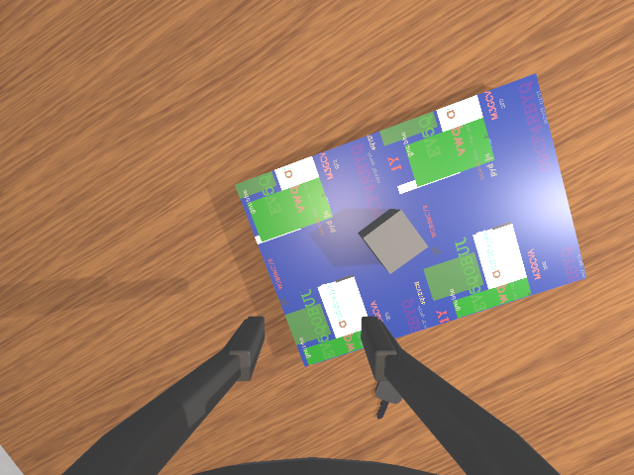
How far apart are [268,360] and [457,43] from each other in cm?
30.5

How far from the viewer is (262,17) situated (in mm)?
216

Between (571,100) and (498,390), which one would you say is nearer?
(571,100)

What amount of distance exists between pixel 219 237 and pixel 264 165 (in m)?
0.073

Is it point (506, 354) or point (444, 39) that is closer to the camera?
point (444, 39)

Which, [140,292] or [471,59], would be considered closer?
[471,59]

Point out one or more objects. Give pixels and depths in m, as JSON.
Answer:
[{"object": "book", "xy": [451, 194], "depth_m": 0.205}, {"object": "block", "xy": [392, 239], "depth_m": 0.181}, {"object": "key", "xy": [385, 396], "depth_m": 0.251}]

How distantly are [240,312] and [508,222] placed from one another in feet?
0.748

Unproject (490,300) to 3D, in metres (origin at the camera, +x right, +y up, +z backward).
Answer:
(0.134, -0.048, -0.215)

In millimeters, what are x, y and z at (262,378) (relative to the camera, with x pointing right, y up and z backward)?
(-50, -129, -255)

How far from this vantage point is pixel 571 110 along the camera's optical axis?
21.9cm

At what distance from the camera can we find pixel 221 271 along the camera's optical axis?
0.243 meters

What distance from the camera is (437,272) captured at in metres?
0.213

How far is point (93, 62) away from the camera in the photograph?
0.735 ft

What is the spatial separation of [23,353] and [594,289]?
51.2 centimetres

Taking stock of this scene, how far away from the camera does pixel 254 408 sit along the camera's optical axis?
25.9 cm

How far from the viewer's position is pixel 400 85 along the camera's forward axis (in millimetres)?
220

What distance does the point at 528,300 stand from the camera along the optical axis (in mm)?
239
